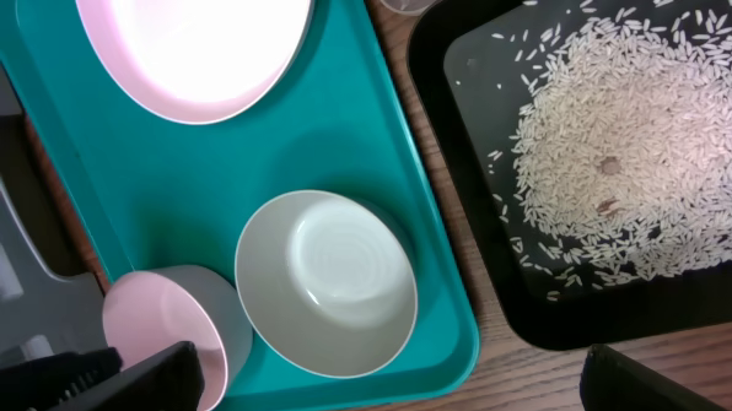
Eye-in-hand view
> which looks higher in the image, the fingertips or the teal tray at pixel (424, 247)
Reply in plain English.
The teal tray at pixel (424, 247) is higher in the image.
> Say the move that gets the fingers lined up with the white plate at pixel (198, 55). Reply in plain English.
Needs 13.4 cm to the left and 6.0 cm up to point at the white plate.
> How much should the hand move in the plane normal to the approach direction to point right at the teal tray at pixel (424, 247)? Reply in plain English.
The in-plane displacement from the gripper axis to the teal tray at pixel (424, 247) amounts to 2.2 cm to the right and 5.3 cm down.
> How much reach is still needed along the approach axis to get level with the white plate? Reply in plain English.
Looks like 22.3 cm.
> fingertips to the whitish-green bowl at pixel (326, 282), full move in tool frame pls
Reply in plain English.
In gripper coordinates, the offset from the fingertips to the whitish-green bowl at pixel (326, 282) is 4.7 cm to the left, 9.1 cm down and 17.2 cm forward.
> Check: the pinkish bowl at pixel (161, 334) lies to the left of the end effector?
Yes.
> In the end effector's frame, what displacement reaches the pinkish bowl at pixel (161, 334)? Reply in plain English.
In the gripper's frame, the offset from the fingertips to the pinkish bowl at pixel (161, 334) is 20.2 cm to the left, 16.5 cm down and 20.1 cm forward.
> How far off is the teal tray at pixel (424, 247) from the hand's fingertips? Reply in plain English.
roughly 16.7 cm
